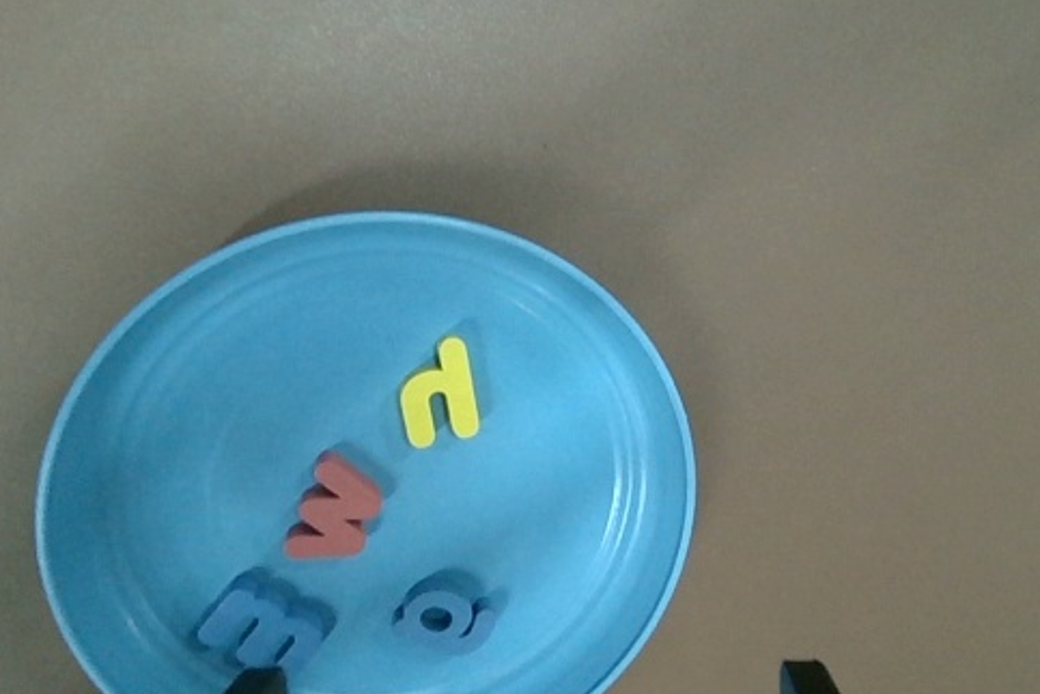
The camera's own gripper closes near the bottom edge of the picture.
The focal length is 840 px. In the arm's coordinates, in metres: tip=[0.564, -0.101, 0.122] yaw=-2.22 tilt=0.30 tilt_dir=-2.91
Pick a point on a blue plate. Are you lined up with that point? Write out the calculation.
Blue plate: pixel (274, 356)
Going straight down, the gripper lands at: (471, 445)
Offset right in the picture: about -0.058 m
Offset up in the picture: about 0.036 m
Picture right, in the arm's axes = (cos(yaw), sin(yaw)) = (cos(-2.22), sin(-2.22)) = (-0.605, -0.797)
Picture up, in the arm's axes = (-sin(yaw), cos(yaw)) = (0.797, -0.605)
Move = offset right * picture right + offset up * picture up = -0.058 * (-0.605, -0.797) + 0.036 * (0.797, -0.605) = (0.064, 0.024) m
Goal = tip + move = (0.564, -0.101) + (0.064, 0.024) = (0.628, -0.077) m
Length of the move = sqrt(0.064^2 + 0.024^2) = 0.068 m
Lined up (within 0.02 m)? 0.068 >= 0.02, so no
